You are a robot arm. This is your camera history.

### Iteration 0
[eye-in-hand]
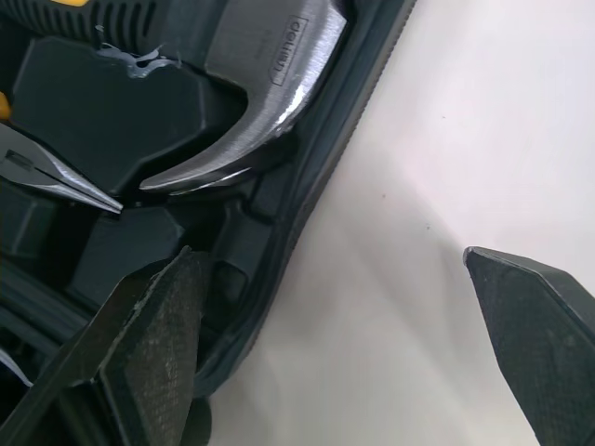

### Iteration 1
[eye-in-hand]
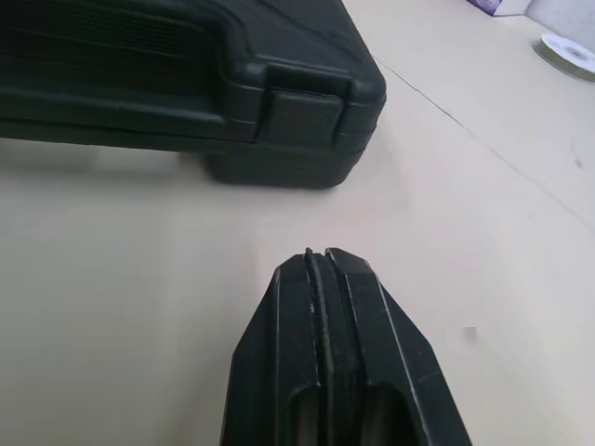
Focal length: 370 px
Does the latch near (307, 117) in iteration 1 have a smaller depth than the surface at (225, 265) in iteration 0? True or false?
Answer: False.
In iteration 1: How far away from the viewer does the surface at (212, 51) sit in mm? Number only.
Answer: 128
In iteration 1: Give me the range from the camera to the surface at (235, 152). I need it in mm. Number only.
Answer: 144
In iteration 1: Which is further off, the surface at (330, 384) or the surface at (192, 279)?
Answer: surface at (192, 279)
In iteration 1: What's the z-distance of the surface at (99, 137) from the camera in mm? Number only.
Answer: 125
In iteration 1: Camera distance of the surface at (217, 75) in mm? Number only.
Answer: 127
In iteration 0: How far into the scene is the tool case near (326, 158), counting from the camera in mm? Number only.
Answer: 108
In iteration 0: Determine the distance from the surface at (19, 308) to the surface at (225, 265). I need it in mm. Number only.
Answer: 76
